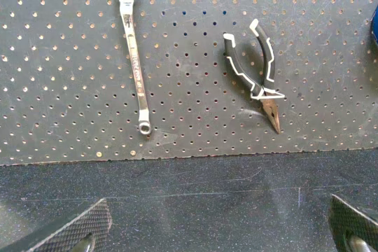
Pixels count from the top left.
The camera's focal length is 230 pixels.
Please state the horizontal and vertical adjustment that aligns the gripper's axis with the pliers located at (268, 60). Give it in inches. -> right by 2.2 inches, up by 0.8 inches
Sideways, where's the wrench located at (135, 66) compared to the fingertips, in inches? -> left by 4.6 inches
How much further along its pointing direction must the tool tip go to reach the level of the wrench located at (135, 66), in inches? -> 8.8 inches
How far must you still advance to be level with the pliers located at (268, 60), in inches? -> 9.3 inches
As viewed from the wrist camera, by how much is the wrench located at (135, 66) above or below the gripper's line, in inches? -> up by 0.5 inches
